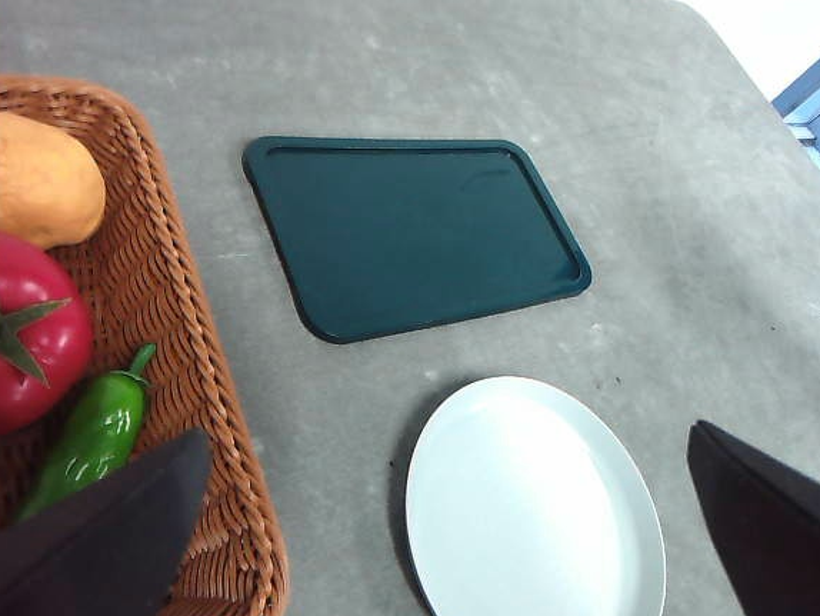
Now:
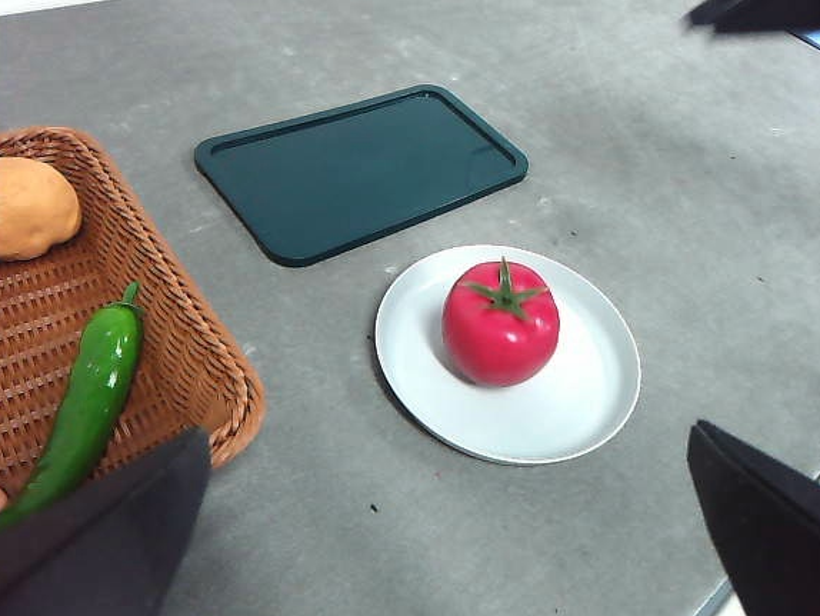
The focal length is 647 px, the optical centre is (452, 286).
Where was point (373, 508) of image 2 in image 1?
out of view
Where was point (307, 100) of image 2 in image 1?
[382, 116]
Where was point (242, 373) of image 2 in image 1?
[269, 545]
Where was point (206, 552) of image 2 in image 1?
out of view
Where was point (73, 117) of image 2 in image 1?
[108, 44]
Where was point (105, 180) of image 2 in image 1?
[150, 191]
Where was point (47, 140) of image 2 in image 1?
[87, 104]
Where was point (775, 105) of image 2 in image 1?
[815, 276]
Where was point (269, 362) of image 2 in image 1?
[276, 472]
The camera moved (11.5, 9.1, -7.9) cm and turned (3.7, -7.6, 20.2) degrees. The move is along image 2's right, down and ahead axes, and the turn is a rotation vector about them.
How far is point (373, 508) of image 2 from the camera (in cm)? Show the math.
Same point in image 1: out of view, so can't triangulate
Estimated depth ≈ 37.2 cm
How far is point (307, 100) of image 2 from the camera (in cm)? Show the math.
Same point in image 1: (382, 116)
Lens distortion: small
Corrected for the turn = (382, 116) rotated by (-3.7, 7.6, -20.2) degrees = (421, 180)
Disparity in x = 421 - 307 = 114 px
Pixels from centre = 421 - 452 = -31 px
Depth = (focal length × move right - pixels from centre × move ahead) / disparity = (647 × 11.5 - (-31) × (-7.9)) / 114 = (7440.5 - 244.9) / 114 = 7195.6 / 114 = 63.1 cm
